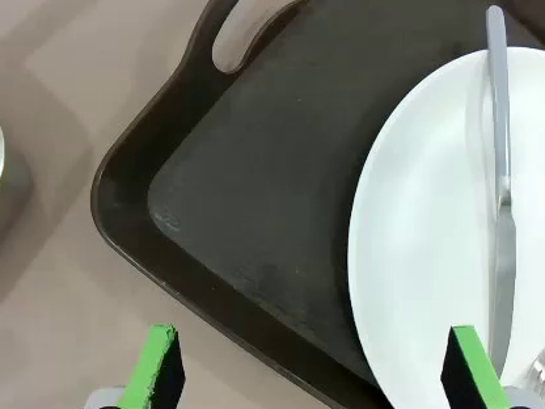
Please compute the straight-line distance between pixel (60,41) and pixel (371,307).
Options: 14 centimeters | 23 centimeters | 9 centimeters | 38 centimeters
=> 23 centimeters
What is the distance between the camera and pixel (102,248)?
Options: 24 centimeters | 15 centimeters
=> 24 centimeters
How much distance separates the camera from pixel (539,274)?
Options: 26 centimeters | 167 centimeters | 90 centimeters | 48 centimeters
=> 26 centimeters
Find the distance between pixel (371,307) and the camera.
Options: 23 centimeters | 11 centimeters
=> 23 centimeters
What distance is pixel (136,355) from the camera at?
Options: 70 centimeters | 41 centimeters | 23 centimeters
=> 23 centimeters
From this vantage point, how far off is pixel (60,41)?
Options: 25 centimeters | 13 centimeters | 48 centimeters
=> 25 centimeters
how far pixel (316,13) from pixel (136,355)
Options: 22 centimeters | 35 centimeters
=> 22 centimeters
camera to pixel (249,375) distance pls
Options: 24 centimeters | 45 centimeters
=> 24 centimeters
